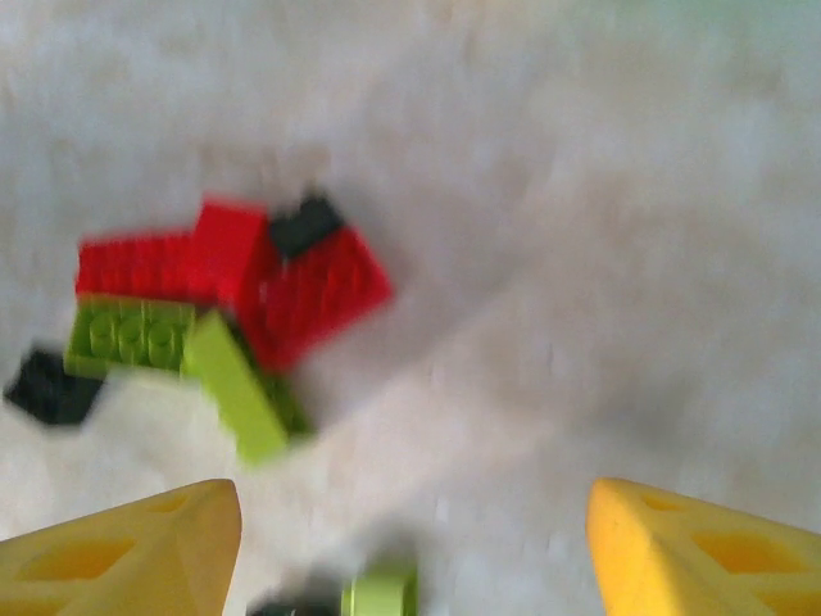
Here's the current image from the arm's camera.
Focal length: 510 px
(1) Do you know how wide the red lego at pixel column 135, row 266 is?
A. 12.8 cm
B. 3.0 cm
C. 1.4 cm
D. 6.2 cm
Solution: B
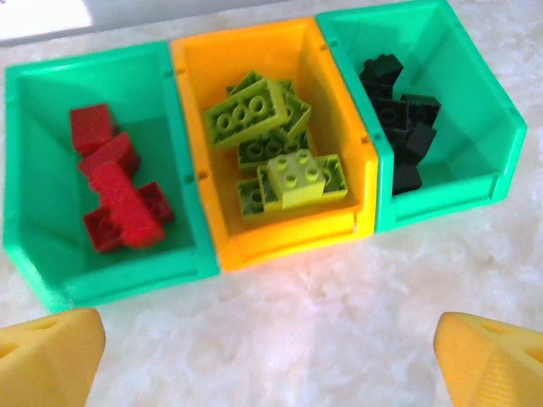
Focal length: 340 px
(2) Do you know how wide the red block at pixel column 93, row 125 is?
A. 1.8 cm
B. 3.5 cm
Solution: B
